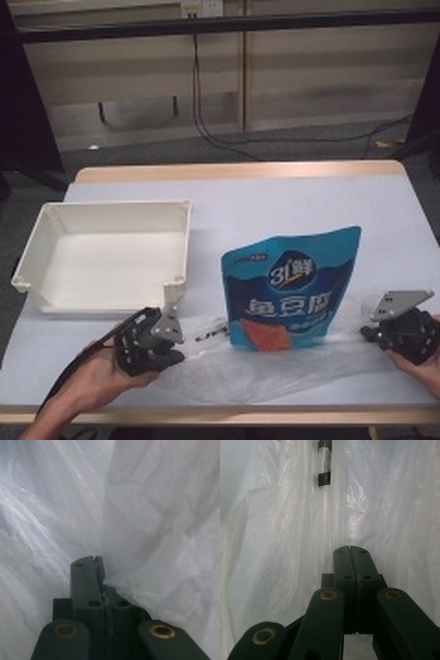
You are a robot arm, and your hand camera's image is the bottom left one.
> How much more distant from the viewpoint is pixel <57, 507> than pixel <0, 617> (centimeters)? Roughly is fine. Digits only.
2
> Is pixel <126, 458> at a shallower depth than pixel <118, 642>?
No.
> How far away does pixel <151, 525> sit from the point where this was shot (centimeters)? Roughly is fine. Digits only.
12
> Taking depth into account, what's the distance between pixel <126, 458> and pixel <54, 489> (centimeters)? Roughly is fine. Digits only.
3
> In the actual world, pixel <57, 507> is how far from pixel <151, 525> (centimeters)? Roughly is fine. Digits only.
4
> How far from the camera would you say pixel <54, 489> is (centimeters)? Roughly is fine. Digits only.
12
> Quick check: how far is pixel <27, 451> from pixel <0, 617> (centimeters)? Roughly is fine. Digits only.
7
